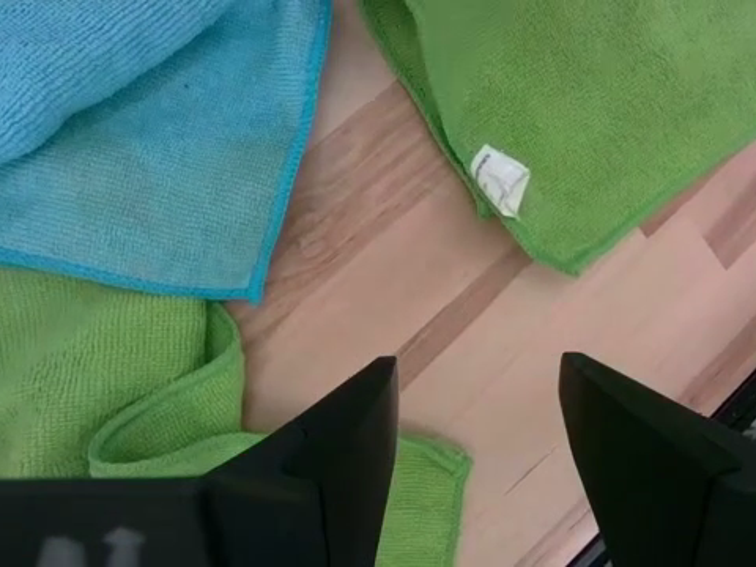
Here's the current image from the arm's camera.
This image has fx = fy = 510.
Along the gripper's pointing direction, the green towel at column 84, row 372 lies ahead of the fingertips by 5.8cm.
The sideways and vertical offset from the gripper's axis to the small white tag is 1.7cm right and 2.9cm up.
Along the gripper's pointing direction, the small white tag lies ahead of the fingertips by 11.1cm.
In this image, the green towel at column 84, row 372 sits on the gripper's left.
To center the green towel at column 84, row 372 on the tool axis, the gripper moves 13.0cm left and 3.2cm down.
